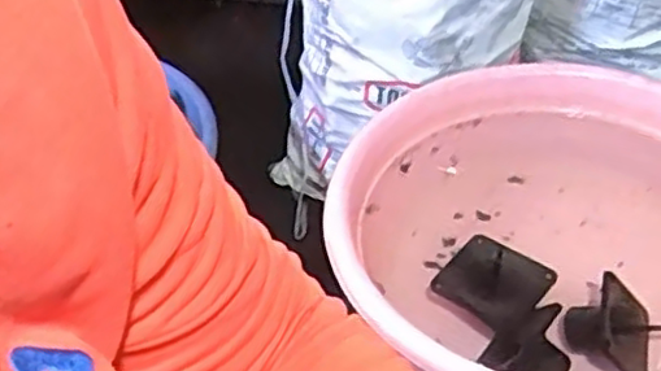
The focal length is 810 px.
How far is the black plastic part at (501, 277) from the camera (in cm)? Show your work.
Endpoints: (453, 256), (534, 307)
Physical span ≈ 9.0 cm
Span in pixels = √((534 − 453)² + (307 − 256)²) = 96 px
Distance from the camera = focal length × physical span / span in pixels = 810 × 9.0 / 96 = 75.9 cm
